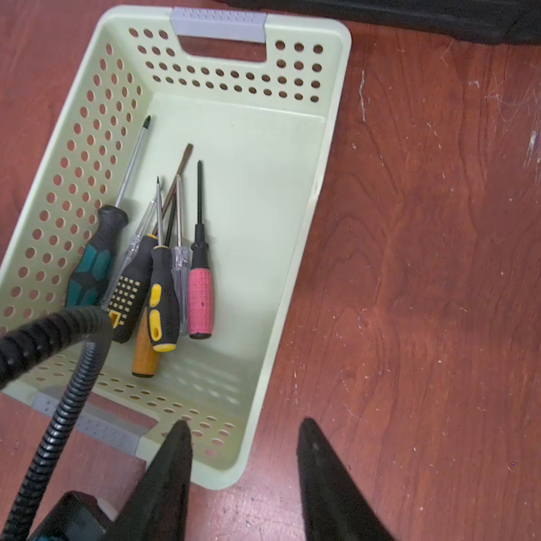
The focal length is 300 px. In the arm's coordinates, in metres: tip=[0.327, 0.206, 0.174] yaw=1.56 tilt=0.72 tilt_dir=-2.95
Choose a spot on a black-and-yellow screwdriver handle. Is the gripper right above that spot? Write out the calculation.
Black-and-yellow screwdriver handle: at (164, 312)
Spot straight below the gripper: (287, 382)
Gap right in the picture ≈ -0.096 m
Gap up in the picture ≈ 0.051 m
Picture right, in the arm's axes = (cos(yaw), sin(yaw)) = (cos(1.56), sin(1.56)) = (0.011, 1.000)
Picture up, in the arm's axes = (-sin(yaw), cos(yaw)) = (-1.000, 0.011)
Move = gap right × picture right + gap up × picture up = -0.096 × (0.011, 1.000) + 0.051 × (-1.000, 0.011) = (-0.052, -0.095) m
Target = tip + move = (0.327, 0.206) + (-0.052, -0.095) = (0.275, 0.111) m
Distance to move = √((-0.052)² + (-0.095)²) = 0.108 m
Lined up (within 0.02 m)? 0.108 ≥ 0.02, so no
